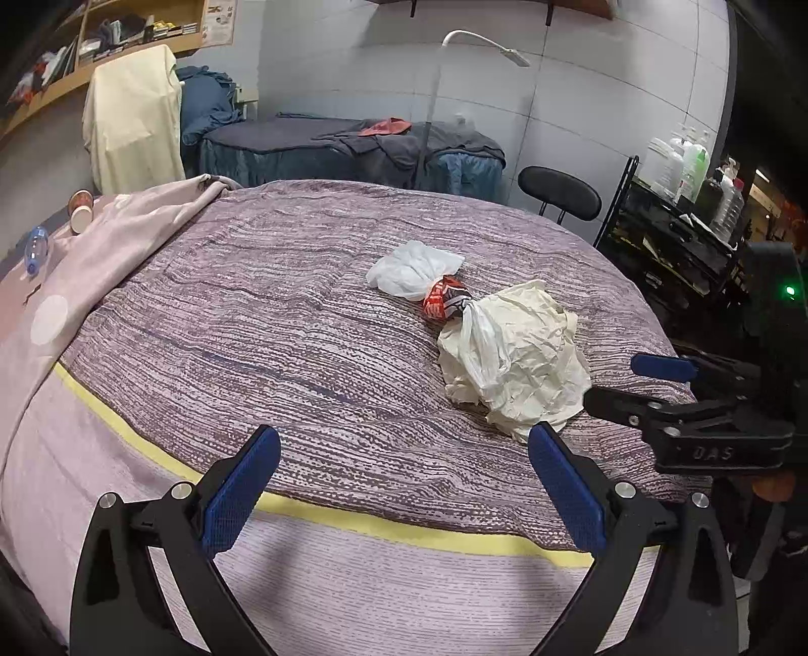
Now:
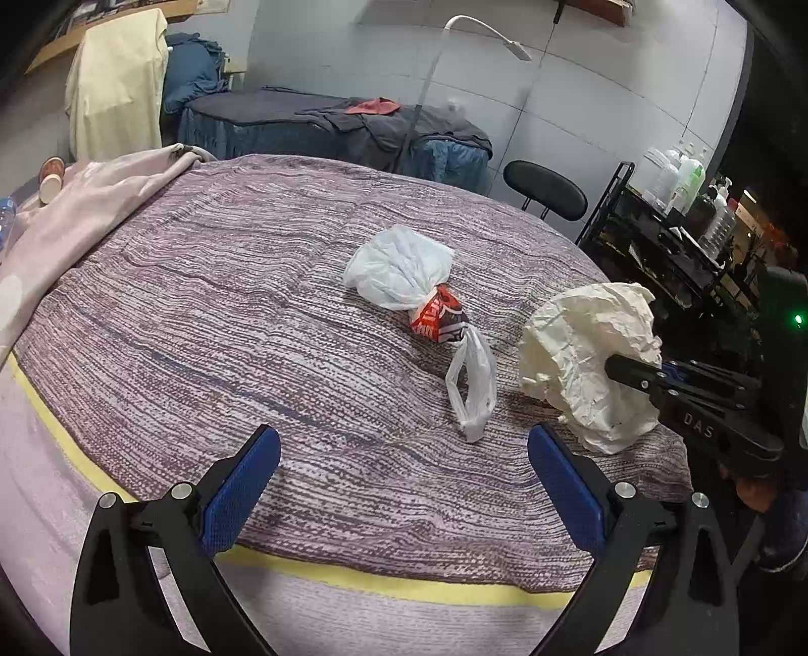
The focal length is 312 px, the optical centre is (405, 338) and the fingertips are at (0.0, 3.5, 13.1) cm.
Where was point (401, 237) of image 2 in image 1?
[416, 245]
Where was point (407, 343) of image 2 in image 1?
[428, 335]
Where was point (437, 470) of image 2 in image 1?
[458, 443]
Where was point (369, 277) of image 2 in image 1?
[386, 274]
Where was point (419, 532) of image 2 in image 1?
[439, 488]
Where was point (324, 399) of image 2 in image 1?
[357, 381]
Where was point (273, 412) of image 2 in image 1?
[312, 392]
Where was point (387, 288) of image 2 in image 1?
[400, 281]
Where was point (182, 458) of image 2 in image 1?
[232, 431]
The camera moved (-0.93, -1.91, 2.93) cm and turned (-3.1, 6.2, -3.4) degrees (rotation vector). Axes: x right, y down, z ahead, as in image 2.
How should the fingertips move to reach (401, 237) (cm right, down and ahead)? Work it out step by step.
In image 1: (416, 245)
Lens distortion: too large to triangulate
Depth by eye ≈ 24.1 cm
Right of the camera ≈ -0.4 cm
Down from the camera ≈ -8.1 cm
From the fingertips = (right, down, depth) - fingertips = (-0.4, -8.1, 24.1) - (0.0, 3.5, 13.1) = (-0.4, -11.6, 11.0) cm
If I closed now, would that point be between the fingertips? no
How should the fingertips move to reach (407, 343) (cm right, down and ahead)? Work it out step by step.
In image 1: (428, 335)
Lens distortion: small
With the camera's turn undone = (428, 335) rotated by (3.1, -6.2, 3.4) degrees = (395, 318)
Shift in y = 318 - 343 = -25 px
Pixels from centre = 318 - 338 = -20 px
Depth = (focal length · move down - pixels from centre · move ahead) / shift = (312 · (-1.91) - (-20) · 2.93) / (-25) = (-595.92 - (-58.6)) / (-25) = -537.32 / (-25) = 21.5 cm
Right of the camera = (x - centre x) · depth / focal length = (407 - 405) · 21.5 / 312 = 0.1 cm
Down from the camera = (y - centre y) · depth / focal length = (343 - 338) · 21.5 / 312 = 0.3 cm
From the fingertips = (right, down, depth) - fingertips = (0.1, 0.3, 21.5) - (0.0, 3.5, 13.1) = (0.1, -3.2, 8.4) cm
If I closed now, would that point be between the fingertips? no
